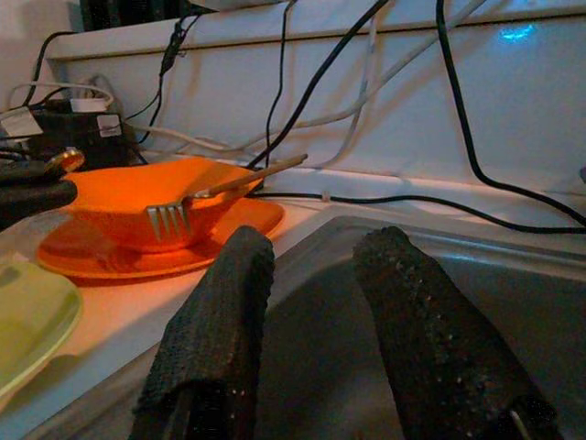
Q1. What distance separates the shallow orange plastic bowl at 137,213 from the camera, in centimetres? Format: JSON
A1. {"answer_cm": 27}

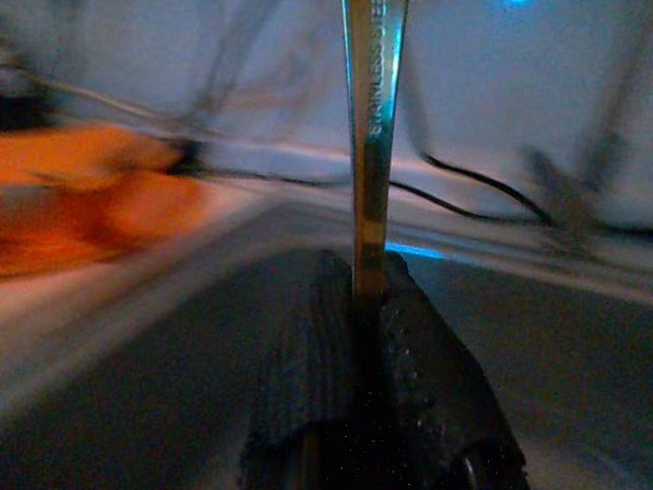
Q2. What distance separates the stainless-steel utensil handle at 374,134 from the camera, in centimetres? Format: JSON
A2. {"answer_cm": 7}

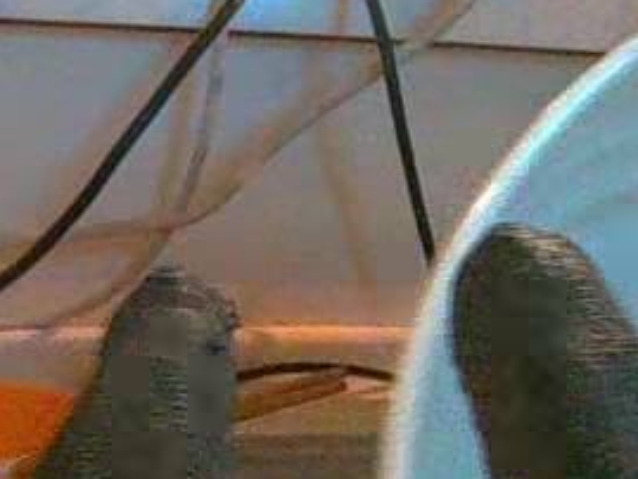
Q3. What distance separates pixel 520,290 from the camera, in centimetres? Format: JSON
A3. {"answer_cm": 9}

